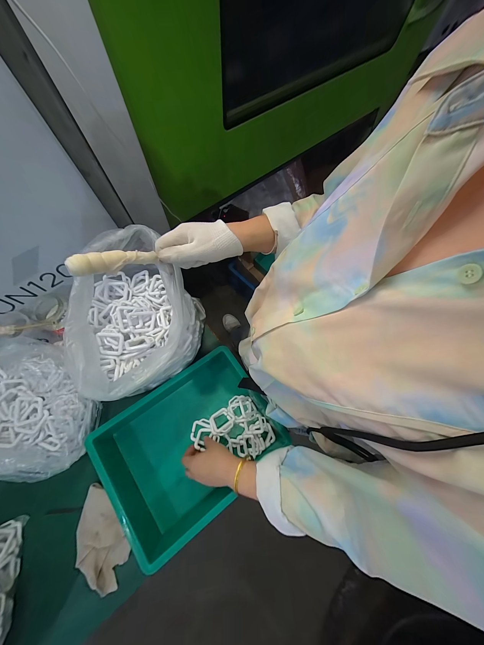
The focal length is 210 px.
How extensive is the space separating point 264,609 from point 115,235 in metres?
1.739

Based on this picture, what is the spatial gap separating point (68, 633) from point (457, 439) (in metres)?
0.740

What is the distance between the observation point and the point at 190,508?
46.3 cm

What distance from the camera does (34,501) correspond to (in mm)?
456

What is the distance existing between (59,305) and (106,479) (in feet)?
1.311

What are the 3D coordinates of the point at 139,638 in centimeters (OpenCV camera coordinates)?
(-48.7, 149.8, 101.8)

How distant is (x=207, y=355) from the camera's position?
1.647ft

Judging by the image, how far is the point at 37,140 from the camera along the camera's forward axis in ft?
1.060

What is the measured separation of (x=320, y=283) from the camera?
0.206 m

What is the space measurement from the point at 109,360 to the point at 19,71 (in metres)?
0.394

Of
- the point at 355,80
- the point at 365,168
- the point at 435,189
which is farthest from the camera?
the point at 355,80

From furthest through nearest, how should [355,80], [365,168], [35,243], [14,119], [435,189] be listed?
[355,80] > [35,243] > [14,119] > [365,168] > [435,189]

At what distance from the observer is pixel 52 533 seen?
44.9 centimetres

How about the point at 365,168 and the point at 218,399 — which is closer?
the point at 365,168

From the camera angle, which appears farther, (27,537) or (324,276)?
(27,537)

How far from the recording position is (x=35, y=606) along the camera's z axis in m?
0.417

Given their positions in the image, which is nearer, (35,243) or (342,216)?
(342,216)

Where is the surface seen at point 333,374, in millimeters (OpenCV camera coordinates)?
(76, 43, 178)

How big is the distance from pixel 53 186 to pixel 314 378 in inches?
20.37

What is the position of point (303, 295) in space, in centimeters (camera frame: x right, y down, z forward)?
(6.4, -2.8, 22.2)

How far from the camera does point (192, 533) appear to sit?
388 millimetres

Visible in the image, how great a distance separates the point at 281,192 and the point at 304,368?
5.187ft

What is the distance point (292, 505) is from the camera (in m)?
0.295
